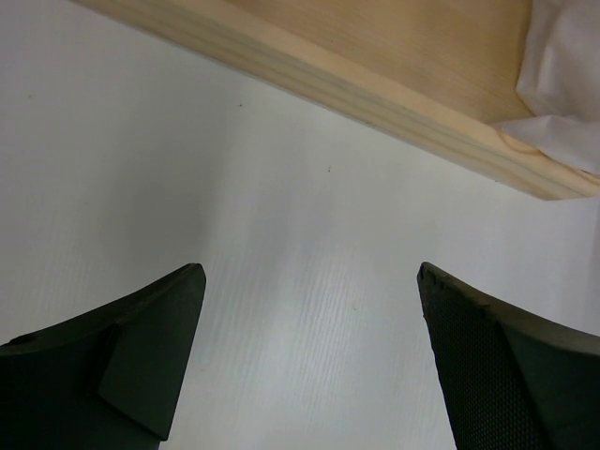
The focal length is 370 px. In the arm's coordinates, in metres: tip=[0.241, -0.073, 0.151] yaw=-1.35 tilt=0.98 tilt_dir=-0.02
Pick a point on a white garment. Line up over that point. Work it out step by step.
White garment: pixel (559, 79)
Going straight down, the gripper lands at: (248, 262)
Offset right in the picture ~ 0.270 m
Offset up in the picture ~ 0.162 m
Picture right, in the arm's axes = (cos(yaw), sin(yaw)) = (cos(-1.35), sin(-1.35)) = (0.219, -0.976)
Picture up, in the arm's axes = (-sin(yaw), cos(yaw)) = (0.976, 0.219)
Move = offset right * picture right + offset up * picture up = 0.270 * (0.219, -0.976) + 0.162 * (0.976, 0.219) = (0.217, -0.228) m
New position = tip + move = (0.241, -0.073) + (0.217, -0.228) = (0.458, -0.301) m
Distance to move = sqrt(0.217**2 + (-0.228)**2) = 0.315 m
Already lined up (within 0.02 m)? 0.315 >= 0.02, so no
